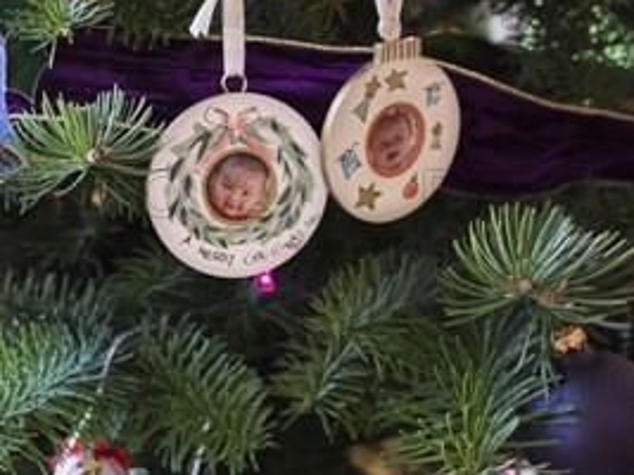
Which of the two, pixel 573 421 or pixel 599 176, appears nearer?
pixel 573 421

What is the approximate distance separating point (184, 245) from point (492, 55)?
274mm

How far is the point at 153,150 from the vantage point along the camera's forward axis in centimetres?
55

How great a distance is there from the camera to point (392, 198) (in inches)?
25.7

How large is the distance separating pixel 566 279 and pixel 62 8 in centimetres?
25

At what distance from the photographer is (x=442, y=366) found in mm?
633

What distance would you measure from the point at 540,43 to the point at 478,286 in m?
0.23

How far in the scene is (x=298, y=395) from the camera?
0.62m

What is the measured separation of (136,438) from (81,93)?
0.18 meters

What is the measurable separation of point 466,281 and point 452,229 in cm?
14

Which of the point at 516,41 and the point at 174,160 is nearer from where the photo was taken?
the point at 174,160

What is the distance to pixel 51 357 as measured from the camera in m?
0.63

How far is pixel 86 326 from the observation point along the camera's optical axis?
67 centimetres

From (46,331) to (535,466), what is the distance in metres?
0.26

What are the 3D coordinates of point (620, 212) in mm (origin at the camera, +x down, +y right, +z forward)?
(-15, 185, 793)

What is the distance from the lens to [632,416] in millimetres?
647

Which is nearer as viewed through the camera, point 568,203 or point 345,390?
point 345,390

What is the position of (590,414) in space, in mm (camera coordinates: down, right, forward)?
(88, 135, 641)

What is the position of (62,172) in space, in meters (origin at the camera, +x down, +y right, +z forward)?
(-0.03, -0.11, 0.54)

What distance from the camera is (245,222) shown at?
24.3 inches

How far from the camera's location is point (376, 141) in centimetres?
64
